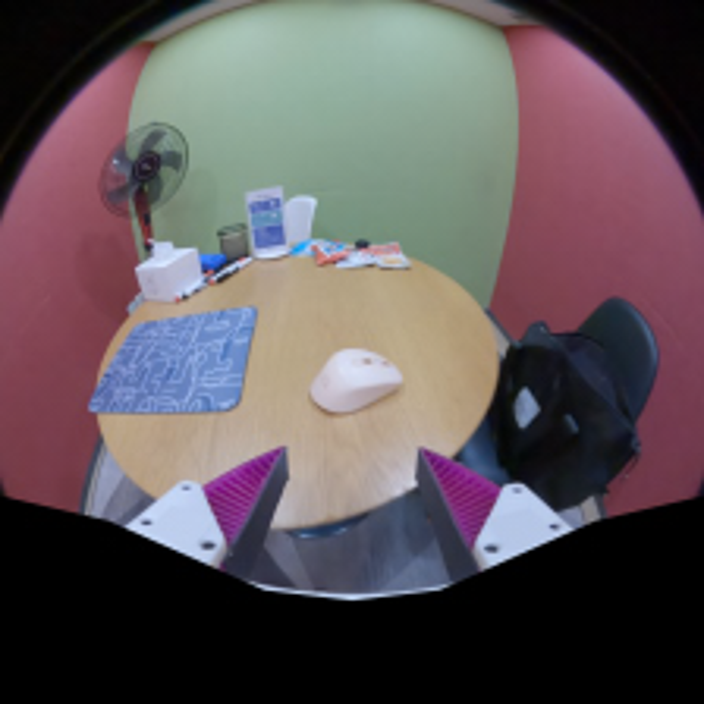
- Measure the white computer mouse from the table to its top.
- 48mm.
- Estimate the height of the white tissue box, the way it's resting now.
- 117mm.
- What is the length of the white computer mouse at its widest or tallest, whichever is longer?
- 103mm.
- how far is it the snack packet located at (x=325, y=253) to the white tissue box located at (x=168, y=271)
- 393mm.
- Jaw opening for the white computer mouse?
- 67mm.
